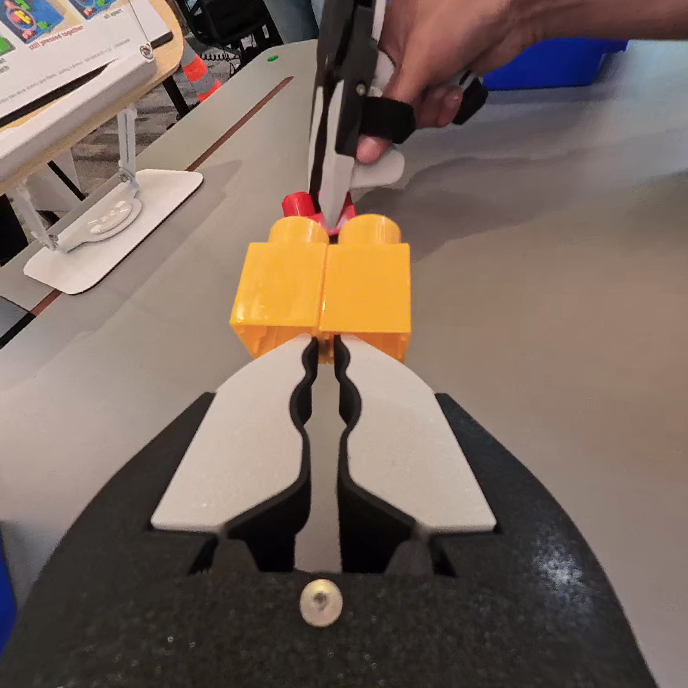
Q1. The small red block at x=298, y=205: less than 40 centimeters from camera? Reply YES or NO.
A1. YES.

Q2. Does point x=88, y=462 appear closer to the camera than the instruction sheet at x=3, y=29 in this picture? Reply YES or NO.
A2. YES.

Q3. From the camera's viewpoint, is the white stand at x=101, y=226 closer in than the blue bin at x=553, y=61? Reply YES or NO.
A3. NO.

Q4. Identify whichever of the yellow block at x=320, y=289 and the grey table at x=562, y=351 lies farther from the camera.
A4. The grey table.

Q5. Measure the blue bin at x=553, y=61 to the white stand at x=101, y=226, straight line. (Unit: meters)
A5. About 0.522 meters.

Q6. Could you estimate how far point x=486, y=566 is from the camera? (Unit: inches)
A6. About 2.2 inches.

